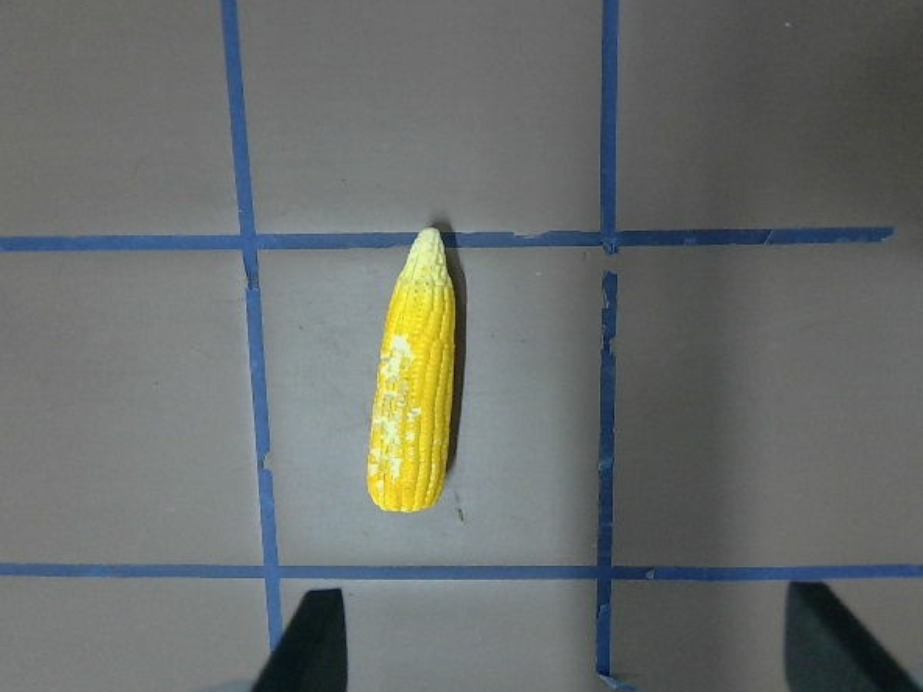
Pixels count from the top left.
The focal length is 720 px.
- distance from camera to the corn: 0.460 m
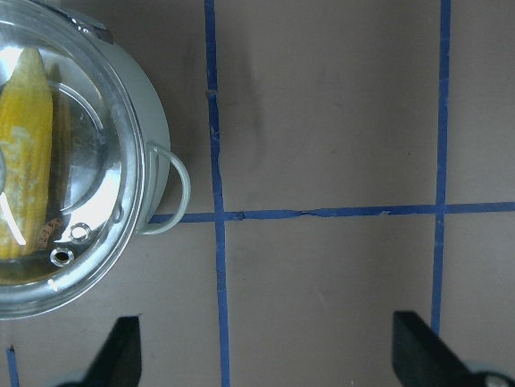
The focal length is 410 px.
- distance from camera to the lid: 0.354 m
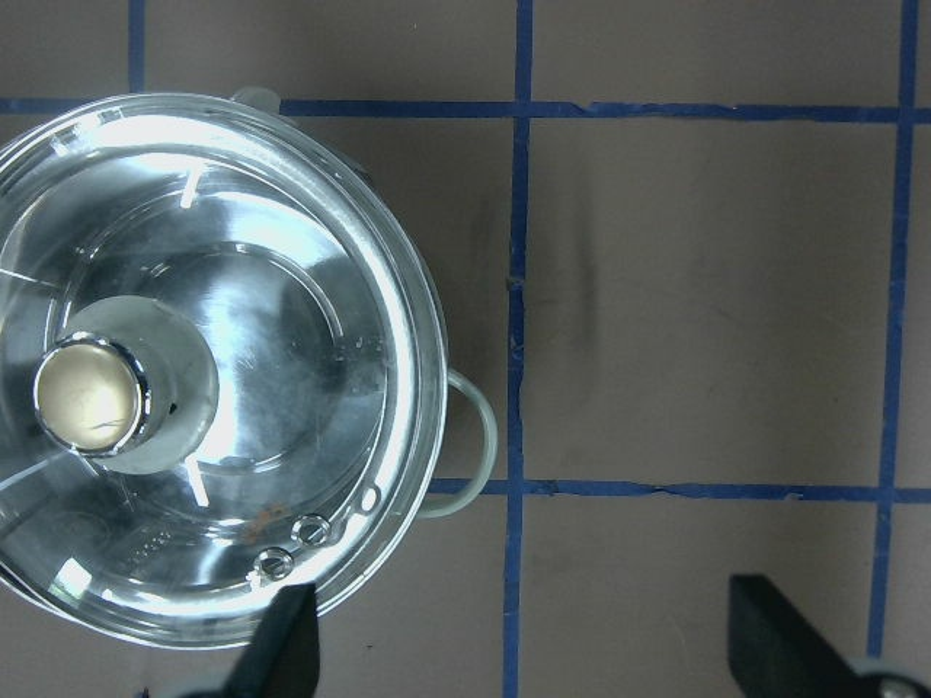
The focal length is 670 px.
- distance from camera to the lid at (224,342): 0.372 m
